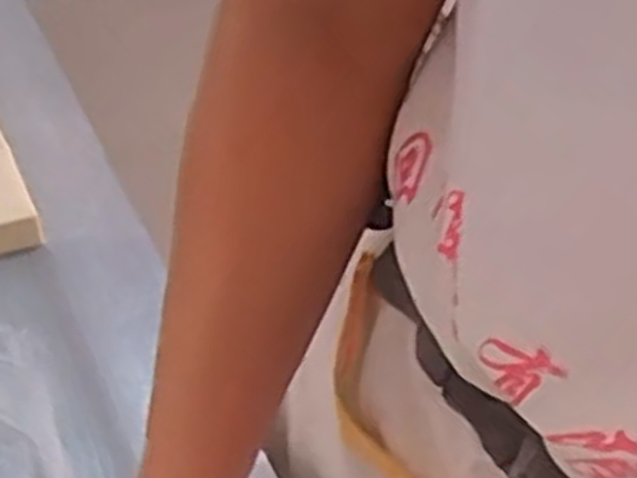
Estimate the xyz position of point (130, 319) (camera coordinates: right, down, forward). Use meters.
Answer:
(-0.142, 0.061, 0.716)

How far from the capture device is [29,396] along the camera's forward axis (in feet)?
2.093

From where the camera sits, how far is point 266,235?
42.2 cm

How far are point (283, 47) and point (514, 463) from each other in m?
0.188

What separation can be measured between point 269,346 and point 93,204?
15.98 inches

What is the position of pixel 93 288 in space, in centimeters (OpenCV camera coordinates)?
(-17.6, 3.8, 73.9)

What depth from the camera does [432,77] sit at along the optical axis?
42.5cm

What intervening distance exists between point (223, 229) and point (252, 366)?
0.062 meters

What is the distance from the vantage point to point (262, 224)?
420 millimetres

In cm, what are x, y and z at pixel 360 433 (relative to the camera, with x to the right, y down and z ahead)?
(2.0, 9.5, 47.8)

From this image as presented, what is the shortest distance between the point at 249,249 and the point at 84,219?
1.310 ft

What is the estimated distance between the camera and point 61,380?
2.157 ft

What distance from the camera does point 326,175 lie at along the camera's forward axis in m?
0.426

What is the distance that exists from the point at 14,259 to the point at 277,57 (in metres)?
0.416

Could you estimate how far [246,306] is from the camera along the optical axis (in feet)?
1.377

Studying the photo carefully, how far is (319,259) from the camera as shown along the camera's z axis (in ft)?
1.435

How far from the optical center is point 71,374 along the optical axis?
66.2 cm
